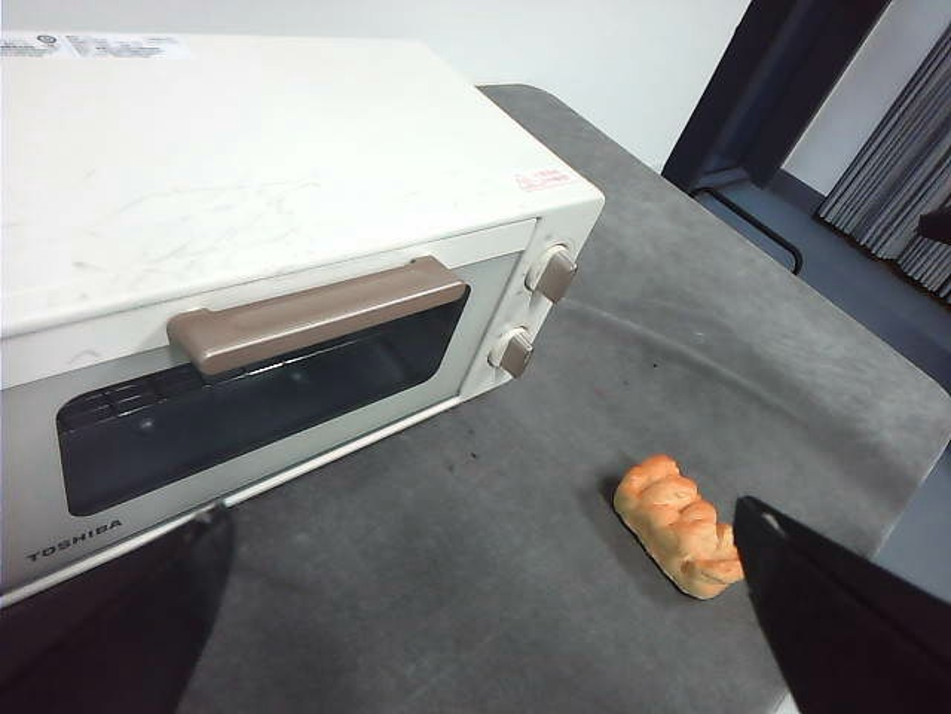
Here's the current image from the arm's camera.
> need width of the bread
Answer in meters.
0.057
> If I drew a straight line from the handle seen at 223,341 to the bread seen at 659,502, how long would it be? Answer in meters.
0.341
